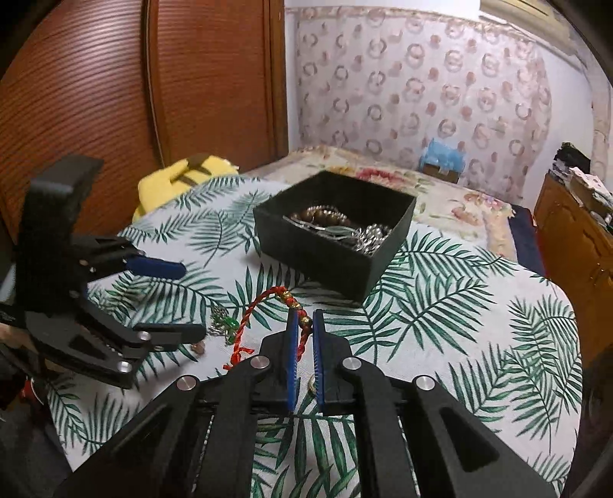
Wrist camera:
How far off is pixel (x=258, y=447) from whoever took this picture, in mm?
115 mm

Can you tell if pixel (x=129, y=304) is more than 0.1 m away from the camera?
yep

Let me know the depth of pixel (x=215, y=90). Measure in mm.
810 mm

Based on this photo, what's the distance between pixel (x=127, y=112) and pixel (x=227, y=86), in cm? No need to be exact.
50 cm

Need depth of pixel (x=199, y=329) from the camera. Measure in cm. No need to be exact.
15 cm

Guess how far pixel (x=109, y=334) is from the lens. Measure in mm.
97 mm

